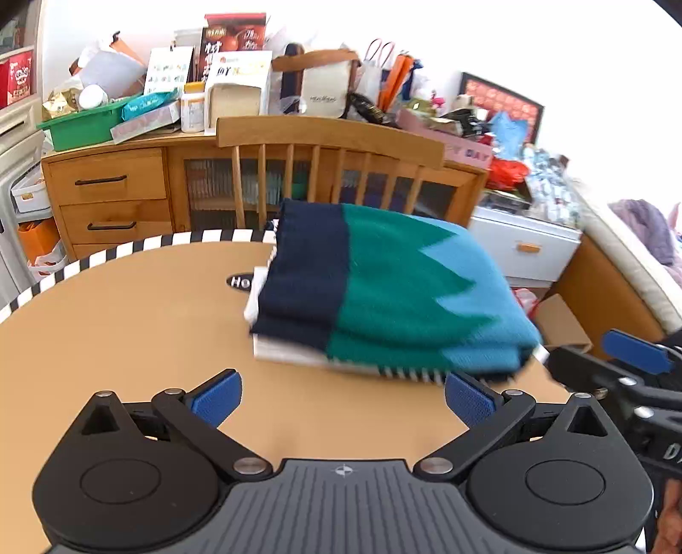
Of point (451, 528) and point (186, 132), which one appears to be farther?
point (186, 132)

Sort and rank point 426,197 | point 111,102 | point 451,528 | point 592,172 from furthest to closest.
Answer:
point 592,172, point 426,197, point 111,102, point 451,528

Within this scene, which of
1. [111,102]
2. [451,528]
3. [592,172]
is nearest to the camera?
[451,528]

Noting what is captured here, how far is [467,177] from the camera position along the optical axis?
31.36 inches

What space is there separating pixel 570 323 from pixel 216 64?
1466 mm

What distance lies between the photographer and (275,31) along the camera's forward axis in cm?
62.3

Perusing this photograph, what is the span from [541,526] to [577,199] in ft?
4.911

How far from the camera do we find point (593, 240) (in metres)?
1.067

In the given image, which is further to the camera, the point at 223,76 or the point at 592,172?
the point at 592,172

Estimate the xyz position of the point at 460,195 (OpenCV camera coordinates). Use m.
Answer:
(0.320, -0.303, 0.846)

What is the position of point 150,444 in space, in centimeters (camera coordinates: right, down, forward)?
(-4.8, 3.5, 6.0)

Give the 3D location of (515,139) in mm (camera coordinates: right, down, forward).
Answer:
(613, -595, 957)

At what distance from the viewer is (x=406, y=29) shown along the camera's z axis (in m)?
0.799

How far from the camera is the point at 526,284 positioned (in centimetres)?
117.0

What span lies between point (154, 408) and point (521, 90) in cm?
147.3

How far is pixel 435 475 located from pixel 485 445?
0.018 m

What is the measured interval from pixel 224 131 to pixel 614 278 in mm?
1411

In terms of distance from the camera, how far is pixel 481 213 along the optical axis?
0.928m

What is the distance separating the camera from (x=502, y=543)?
3.7cm

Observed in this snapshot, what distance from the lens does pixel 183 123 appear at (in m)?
0.585

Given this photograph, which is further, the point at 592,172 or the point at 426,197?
the point at 592,172

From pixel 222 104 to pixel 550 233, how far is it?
44.56 inches

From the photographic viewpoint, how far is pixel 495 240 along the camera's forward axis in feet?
3.304
